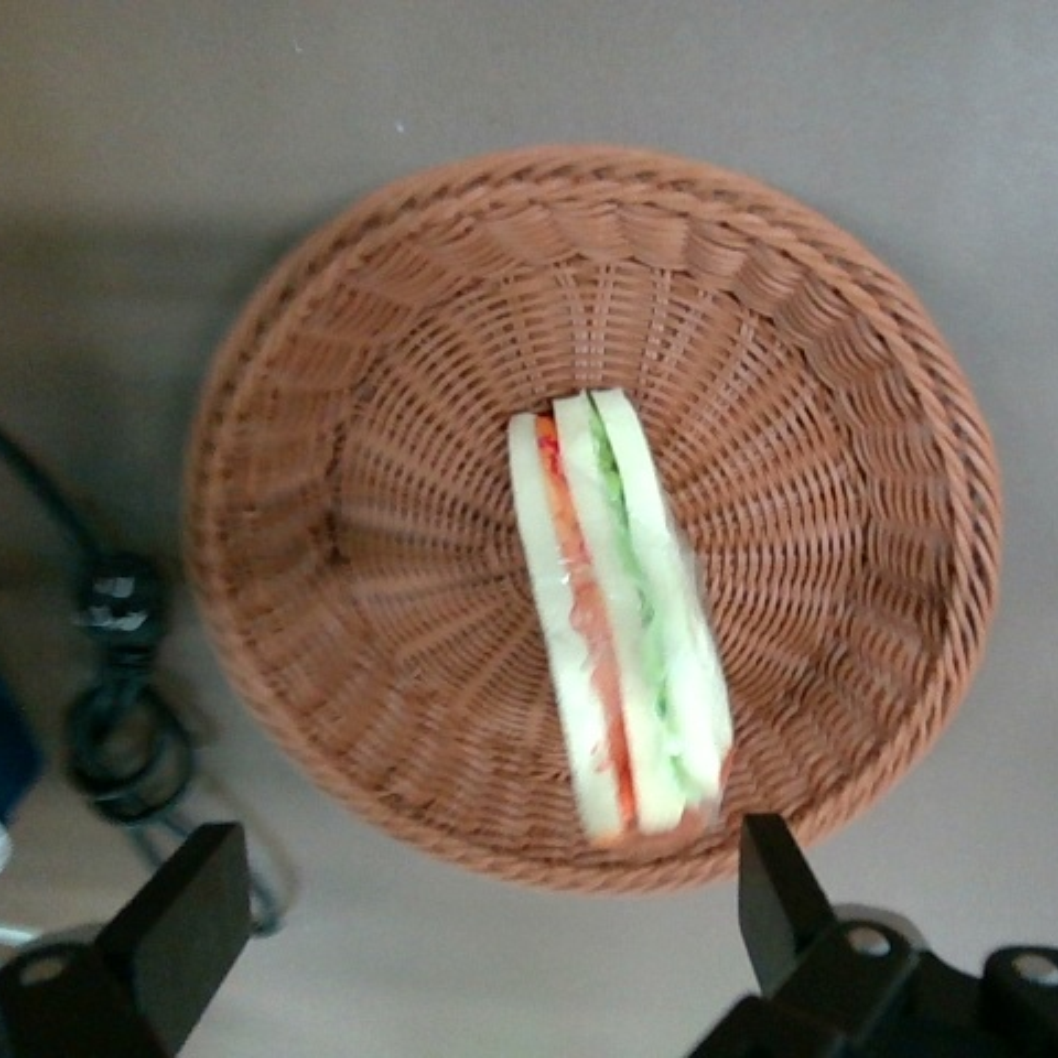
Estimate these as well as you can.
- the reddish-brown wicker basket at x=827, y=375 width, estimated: 289 mm
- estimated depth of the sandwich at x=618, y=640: 270 mm
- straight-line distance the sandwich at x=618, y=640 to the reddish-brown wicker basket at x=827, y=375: 128 mm
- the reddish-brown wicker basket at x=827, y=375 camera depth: 314 mm
